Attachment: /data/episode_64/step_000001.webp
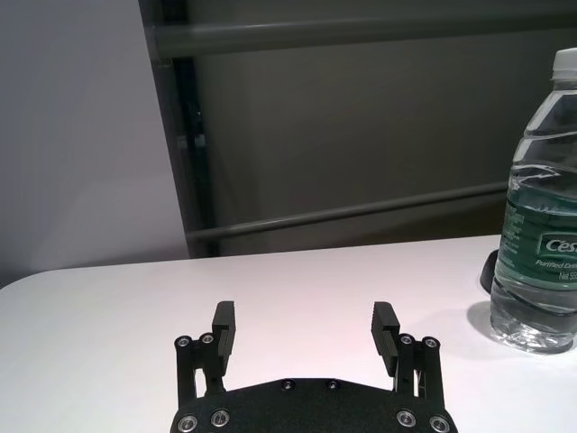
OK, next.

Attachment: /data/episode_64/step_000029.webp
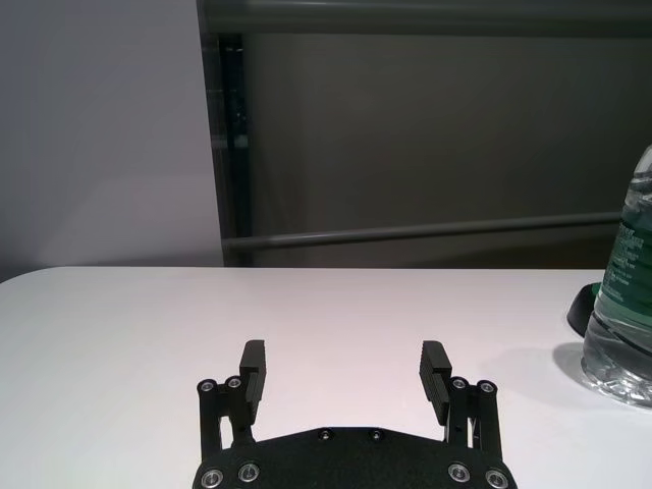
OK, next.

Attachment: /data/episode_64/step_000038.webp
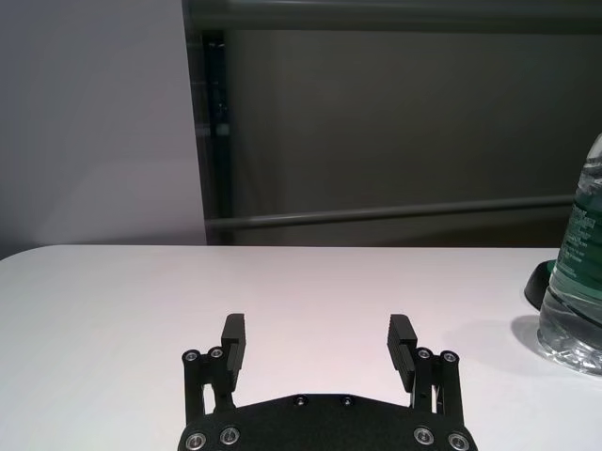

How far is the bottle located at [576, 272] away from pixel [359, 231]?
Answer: 72.6 centimeters
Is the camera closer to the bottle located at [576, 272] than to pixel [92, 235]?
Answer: yes
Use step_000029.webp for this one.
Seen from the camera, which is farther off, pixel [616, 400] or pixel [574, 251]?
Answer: pixel [574, 251]
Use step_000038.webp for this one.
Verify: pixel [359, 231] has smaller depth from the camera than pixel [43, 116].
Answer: no
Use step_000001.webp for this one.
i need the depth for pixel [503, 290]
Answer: 29.2 centimeters
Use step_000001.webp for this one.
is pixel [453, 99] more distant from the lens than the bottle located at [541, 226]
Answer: yes
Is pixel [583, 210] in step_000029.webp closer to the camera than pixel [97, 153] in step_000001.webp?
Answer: no
